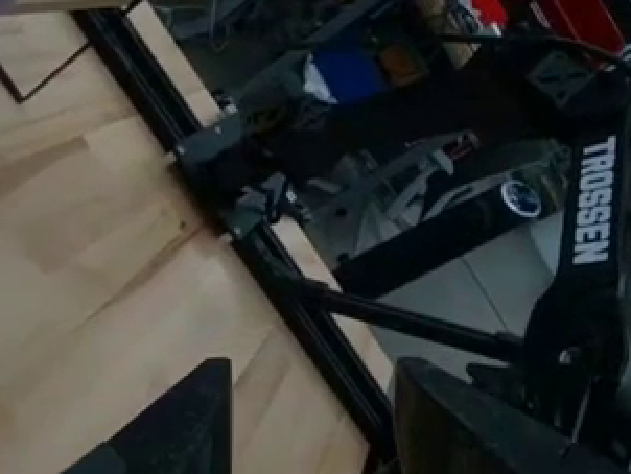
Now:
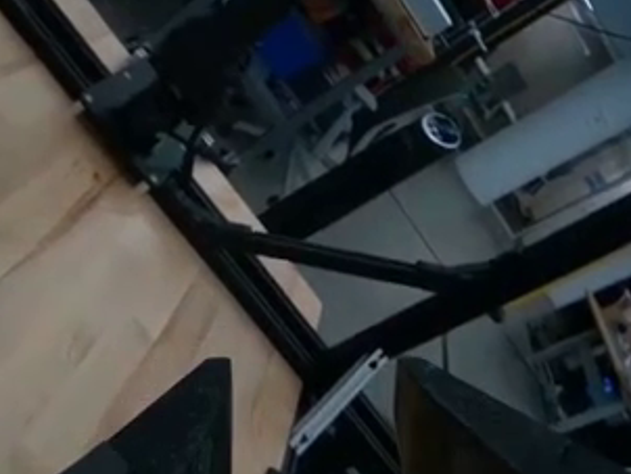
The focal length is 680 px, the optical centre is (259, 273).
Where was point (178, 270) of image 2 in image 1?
[254, 322]
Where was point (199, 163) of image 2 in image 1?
[281, 219]
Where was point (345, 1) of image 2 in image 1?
[427, 66]
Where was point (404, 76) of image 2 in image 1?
[481, 142]
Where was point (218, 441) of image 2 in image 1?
on the gripper
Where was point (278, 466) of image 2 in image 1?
out of view
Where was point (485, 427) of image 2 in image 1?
on the gripper
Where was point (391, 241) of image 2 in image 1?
[460, 306]
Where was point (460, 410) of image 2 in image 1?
on the gripper
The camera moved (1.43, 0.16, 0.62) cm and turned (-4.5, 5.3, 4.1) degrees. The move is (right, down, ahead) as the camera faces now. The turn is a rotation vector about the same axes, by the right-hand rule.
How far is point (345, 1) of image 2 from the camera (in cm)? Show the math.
Match in image 1: (427, 66)
Lens distortion: small
Corrected for the turn = (427, 66) rotated by (4.5, -5.3, -4.1) degrees = (348, 1)
Shift in x = 348 - 345 = 3 px, too small to triangulate
Estimated depth ≈ 289.2 cm
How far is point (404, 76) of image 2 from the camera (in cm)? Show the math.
Match in image 1: (481, 142)
Lens distortion: small
Corrected for the turn = (481, 142) rotated by (4.5, -5.3, -4.1) degrees = (405, 76)
Shift in x = 405 - 404 = 1 px, too small to triangulate
Estimated depth ≈ 301.0 cm
